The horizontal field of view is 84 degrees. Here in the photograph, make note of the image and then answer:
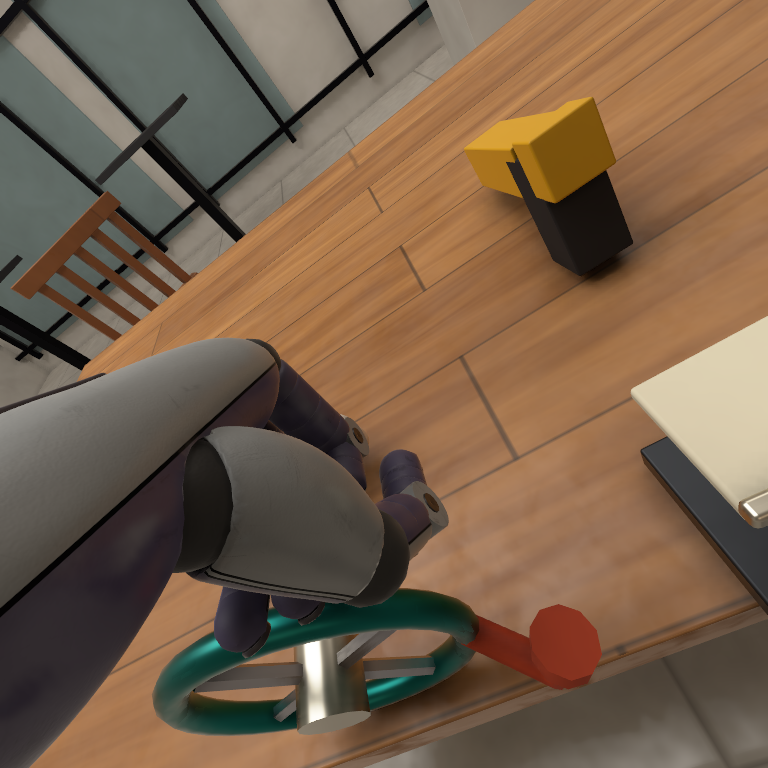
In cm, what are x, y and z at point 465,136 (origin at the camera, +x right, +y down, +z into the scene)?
(13.3, -40.5, 69.2)

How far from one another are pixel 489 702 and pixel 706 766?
0.794m

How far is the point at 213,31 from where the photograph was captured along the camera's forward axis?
3.377 metres

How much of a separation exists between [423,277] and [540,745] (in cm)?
93.1

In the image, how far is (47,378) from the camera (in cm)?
507.9

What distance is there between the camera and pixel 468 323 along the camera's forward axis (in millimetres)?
440

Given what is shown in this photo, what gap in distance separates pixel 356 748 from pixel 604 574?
195mm

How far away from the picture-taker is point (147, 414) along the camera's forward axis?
0.073 meters

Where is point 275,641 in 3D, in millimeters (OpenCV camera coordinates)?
(-42, 99, 162)

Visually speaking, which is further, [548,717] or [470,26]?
[470,26]

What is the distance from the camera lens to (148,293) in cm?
468.9

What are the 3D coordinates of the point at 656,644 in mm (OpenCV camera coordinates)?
(145, 139, 225)

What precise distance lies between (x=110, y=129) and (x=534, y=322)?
4.745 metres

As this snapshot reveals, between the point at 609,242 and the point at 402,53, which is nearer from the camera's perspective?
the point at 609,242

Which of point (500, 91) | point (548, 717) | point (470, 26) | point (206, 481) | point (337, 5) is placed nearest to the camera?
point (206, 481)

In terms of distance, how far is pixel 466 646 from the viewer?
0.704ft

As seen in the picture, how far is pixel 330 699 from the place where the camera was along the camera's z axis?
19.8 cm

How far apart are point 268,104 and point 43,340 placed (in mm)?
2712

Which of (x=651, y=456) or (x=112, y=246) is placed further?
(x=112, y=246)

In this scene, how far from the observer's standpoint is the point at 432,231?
1.909ft

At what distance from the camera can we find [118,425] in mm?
67

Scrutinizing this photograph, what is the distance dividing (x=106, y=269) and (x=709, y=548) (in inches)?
78.83

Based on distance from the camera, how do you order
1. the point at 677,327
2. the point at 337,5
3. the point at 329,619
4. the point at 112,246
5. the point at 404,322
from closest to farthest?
the point at 329,619 < the point at 677,327 < the point at 404,322 < the point at 112,246 < the point at 337,5
